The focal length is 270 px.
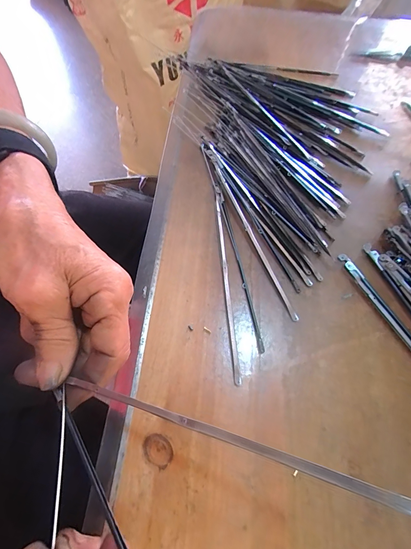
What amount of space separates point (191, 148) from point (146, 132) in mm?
681

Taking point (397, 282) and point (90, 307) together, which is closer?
point (90, 307)

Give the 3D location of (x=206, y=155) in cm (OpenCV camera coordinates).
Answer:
(0.1, -12.6, 29.0)

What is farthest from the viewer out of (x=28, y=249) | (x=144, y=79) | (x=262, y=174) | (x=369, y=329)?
(x=144, y=79)

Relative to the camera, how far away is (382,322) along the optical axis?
0.731 ft

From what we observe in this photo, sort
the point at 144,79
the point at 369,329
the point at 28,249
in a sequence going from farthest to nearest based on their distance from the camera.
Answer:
the point at 144,79 → the point at 369,329 → the point at 28,249

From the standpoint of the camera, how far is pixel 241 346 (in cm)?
20.9

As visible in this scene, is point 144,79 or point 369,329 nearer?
point 369,329

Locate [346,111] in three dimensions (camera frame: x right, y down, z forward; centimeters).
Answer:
(17.7, -20.4, 34.3)

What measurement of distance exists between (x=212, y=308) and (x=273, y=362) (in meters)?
0.062

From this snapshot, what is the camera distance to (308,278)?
0.236m

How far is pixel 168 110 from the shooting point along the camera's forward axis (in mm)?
776

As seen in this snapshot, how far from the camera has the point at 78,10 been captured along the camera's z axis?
1.963 ft

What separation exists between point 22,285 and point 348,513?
232mm

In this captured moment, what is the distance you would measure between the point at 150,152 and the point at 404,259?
2.933 feet

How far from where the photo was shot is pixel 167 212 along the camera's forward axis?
0.266 m

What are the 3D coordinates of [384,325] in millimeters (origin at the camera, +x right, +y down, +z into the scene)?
(146, 41, 222)

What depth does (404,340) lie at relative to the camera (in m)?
0.216

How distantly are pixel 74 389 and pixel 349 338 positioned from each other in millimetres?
199

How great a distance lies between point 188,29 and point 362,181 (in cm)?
61.7

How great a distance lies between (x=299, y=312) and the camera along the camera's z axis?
224 mm

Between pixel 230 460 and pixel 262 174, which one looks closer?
pixel 230 460

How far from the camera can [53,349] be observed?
158 mm
